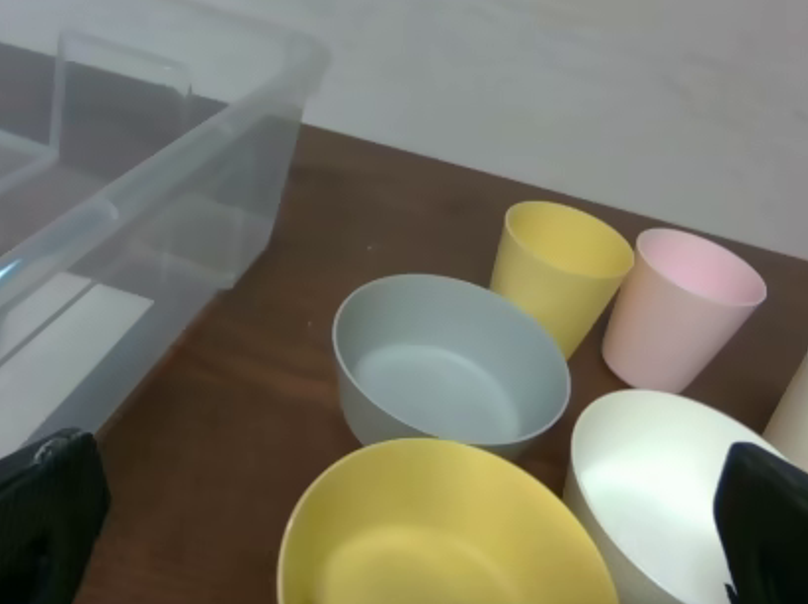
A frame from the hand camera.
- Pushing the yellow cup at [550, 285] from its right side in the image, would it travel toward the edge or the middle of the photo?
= the middle
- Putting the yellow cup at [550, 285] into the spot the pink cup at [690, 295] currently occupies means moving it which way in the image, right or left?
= right
